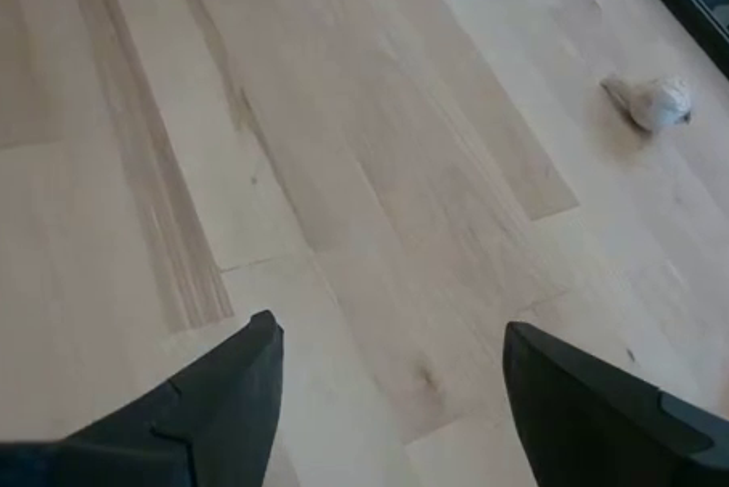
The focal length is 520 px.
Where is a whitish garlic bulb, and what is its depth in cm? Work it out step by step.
Pixel: (654, 100)
Endpoints: (646, 129), (647, 82)
Size in pixels = √((647 − 646)² + (129 − 82)²) = 47 px
Real size ≈ 3.4 cm
Depth = focal length × real size ÷ size in pixels = 520 × 3.4 ÷ 47 = 37.6 cm
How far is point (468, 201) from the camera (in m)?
0.300
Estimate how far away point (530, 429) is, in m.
0.093
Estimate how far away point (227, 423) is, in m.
0.068
